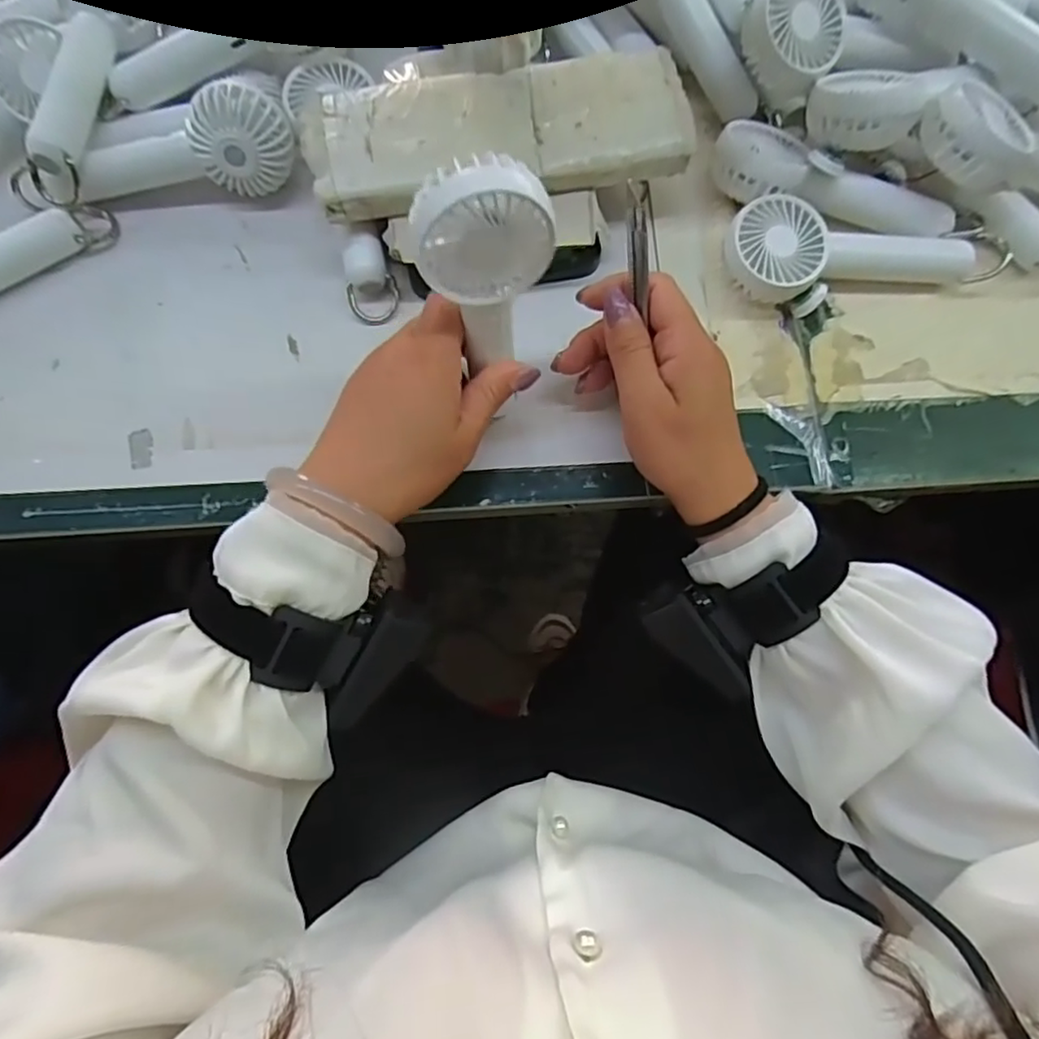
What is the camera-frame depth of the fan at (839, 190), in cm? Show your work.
Edge pixels: (712, 160), (954, 212)
Real size across the view ≈ 15.0 cm
Size in the image = √((954 - 712)² + (212 - 160)²) = 248 px
Focal length ≈ 630 px
Depth = focal length · real size / size in the image = 630 · 15.0 / 248 = 38.1 cm
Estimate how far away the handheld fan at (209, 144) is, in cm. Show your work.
Edge pixels: (81, 161), (295, 156)
Real size across the view ≈ 12.7 cm
Size in the image = √((295 - 81)² + (161 - 156)²) = 214 px
Depth = focal length · real size / size in the image = 630 · 12.7 / 214 = 37.4 cm
